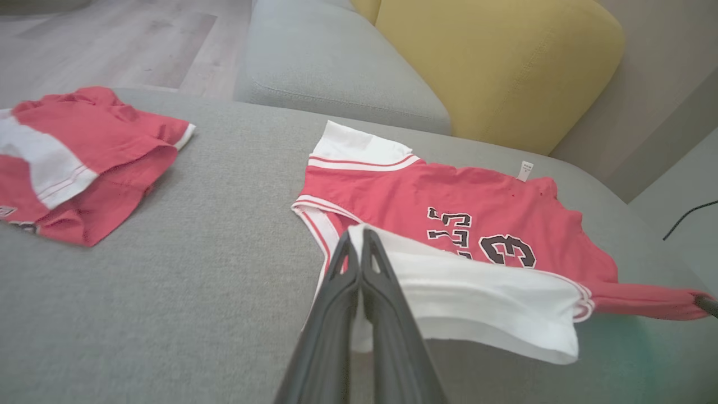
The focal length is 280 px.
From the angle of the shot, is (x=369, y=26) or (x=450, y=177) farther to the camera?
(x=369, y=26)

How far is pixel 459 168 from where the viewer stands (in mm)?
447

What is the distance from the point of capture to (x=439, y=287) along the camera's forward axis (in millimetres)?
118

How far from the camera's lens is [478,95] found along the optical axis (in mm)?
737

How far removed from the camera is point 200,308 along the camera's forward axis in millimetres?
209

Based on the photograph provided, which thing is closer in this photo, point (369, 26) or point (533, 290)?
point (533, 290)

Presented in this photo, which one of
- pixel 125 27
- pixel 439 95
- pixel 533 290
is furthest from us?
pixel 125 27

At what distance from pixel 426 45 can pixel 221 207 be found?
1.001m

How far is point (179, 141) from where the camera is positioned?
1.028ft

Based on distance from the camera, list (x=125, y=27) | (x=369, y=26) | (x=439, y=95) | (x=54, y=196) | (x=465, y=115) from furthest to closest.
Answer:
(x=125, y=27)
(x=369, y=26)
(x=439, y=95)
(x=465, y=115)
(x=54, y=196)

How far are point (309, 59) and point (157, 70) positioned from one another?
94.1cm

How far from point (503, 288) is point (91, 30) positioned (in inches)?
81.20

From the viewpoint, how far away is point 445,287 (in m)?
0.118

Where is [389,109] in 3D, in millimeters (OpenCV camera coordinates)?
(75, -261, 679)

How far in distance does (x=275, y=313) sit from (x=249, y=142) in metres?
0.234

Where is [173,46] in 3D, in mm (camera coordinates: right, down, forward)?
(-974, -881, 1388)

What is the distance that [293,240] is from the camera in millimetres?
269

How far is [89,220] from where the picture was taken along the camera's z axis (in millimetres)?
226

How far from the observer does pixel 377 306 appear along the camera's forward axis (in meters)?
0.075

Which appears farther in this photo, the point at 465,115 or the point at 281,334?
the point at 465,115

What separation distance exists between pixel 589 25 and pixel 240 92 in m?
0.798

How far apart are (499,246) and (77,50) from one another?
5.804 feet

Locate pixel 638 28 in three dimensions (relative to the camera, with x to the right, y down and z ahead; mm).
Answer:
(717, -477, 652)
